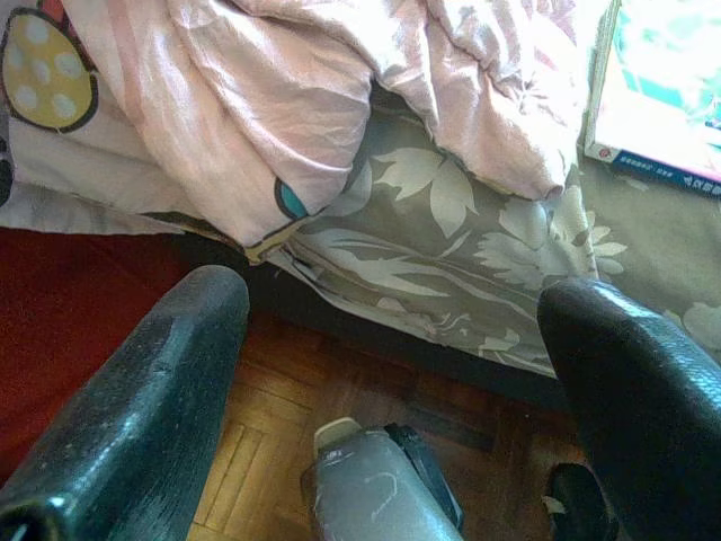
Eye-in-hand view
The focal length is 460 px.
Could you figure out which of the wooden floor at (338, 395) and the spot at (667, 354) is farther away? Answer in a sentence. My answer is the wooden floor at (338, 395).
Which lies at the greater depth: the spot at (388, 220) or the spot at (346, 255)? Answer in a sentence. It's the spot at (346, 255).
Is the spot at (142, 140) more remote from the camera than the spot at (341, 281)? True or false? false
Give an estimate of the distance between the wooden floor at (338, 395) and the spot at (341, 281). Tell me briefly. ~29.3 centimeters
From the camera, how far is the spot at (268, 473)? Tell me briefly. Close to 60.5 centimeters.
